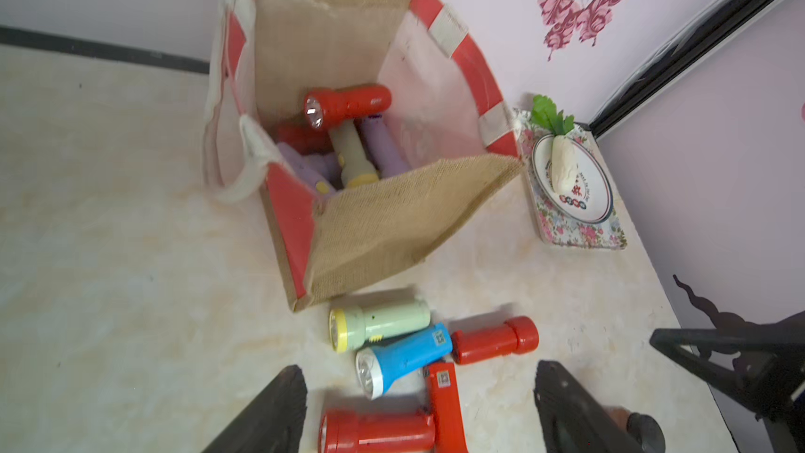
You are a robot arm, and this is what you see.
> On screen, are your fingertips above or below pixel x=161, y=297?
In the shot, the fingertips are below pixel x=161, y=297.
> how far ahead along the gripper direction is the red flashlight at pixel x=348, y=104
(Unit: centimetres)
34.6 centimetres in the pointing direction.
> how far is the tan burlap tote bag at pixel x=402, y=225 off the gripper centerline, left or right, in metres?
For the tan burlap tote bag at pixel x=402, y=225: 0.013 metres to the left.
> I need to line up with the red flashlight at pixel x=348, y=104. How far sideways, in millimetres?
86 millimetres to the left, roughly.
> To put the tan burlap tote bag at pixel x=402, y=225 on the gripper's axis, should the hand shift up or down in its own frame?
In the gripper's own frame, pointing straight at the tan burlap tote bag at pixel x=402, y=225 requires the gripper to move down.
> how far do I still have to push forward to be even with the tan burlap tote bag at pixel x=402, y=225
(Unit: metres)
About 0.184 metres, forward only.
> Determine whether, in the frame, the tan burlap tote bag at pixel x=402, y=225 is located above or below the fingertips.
The tan burlap tote bag at pixel x=402, y=225 appears above the fingertips in the frame.
